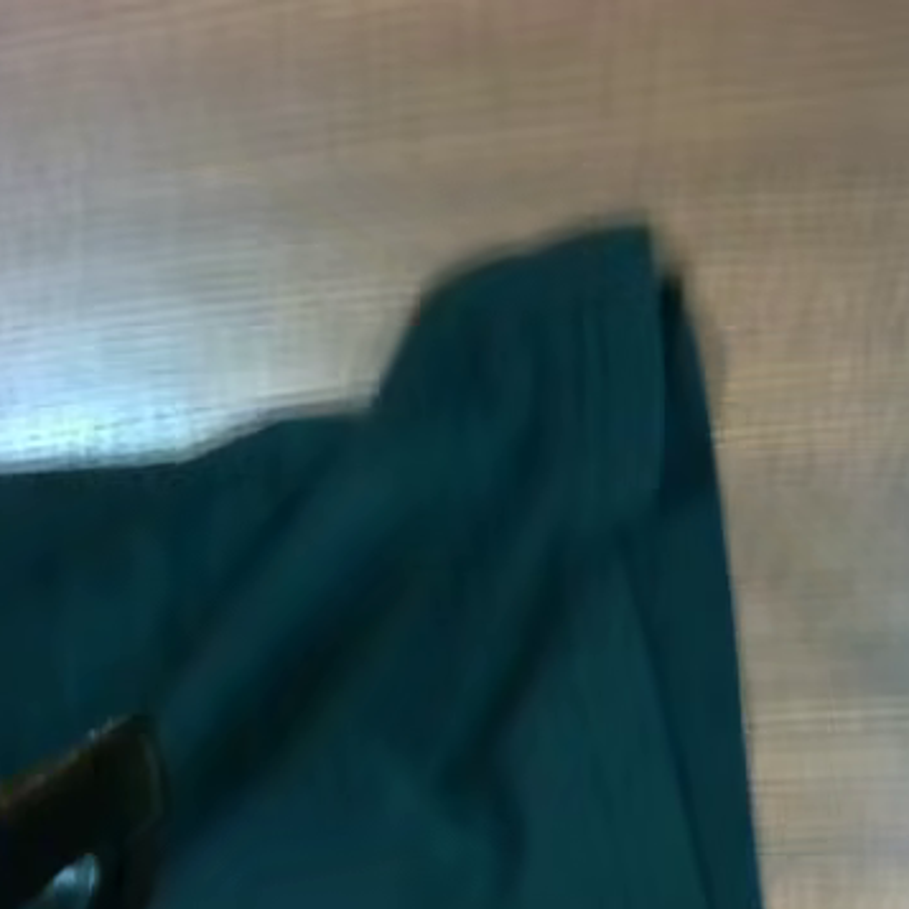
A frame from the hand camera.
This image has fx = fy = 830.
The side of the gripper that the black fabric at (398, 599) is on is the left.
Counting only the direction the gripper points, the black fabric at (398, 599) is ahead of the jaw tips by 4.0 inches.
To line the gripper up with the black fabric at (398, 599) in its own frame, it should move 1.8 inches left and 1.9 inches down.
